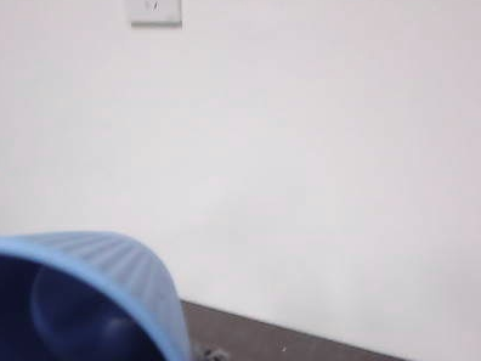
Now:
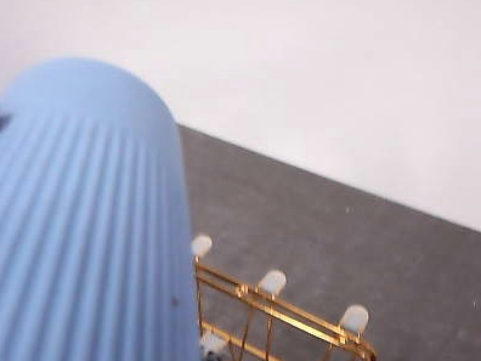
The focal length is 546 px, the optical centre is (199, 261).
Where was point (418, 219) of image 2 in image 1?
[348, 353]
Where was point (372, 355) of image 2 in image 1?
out of view
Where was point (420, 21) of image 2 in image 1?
[318, 189]
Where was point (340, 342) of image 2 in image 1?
out of view
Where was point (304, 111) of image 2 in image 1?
[234, 265]
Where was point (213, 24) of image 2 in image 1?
[147, 200]
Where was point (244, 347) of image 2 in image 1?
out of view
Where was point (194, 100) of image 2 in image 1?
hidden
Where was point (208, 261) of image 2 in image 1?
out of view
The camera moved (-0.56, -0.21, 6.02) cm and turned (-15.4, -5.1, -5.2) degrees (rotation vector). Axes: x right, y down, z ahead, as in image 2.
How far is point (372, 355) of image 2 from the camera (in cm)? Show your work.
Same point in image 1: out of view, so can't triangulate
Estimated depth ≈ 41.2 cm
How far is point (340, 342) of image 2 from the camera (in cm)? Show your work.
Same point in image 1: out of view, so can't triangulate
Estimated depth ≈ 42.9 cm
